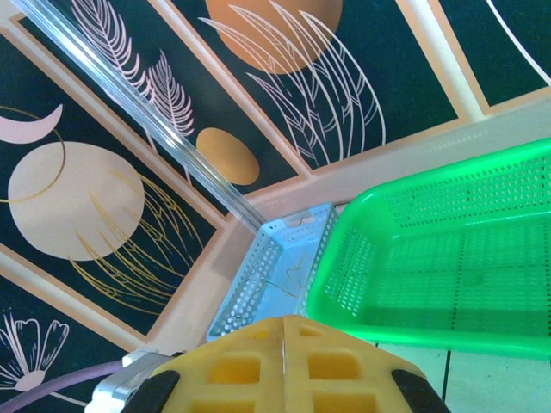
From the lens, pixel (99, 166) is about 0.74 meters away.
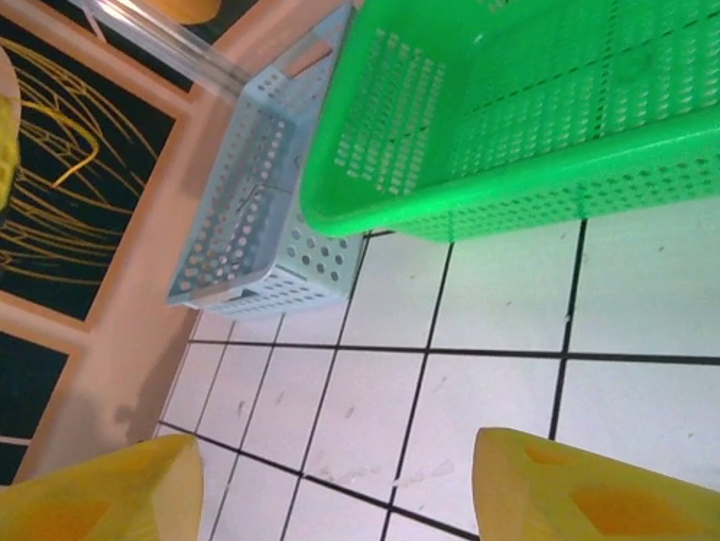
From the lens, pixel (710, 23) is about 0.32 meters away.
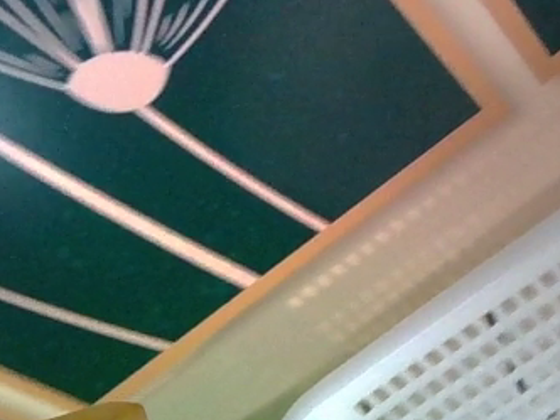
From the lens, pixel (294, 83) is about 0.32 meters away.
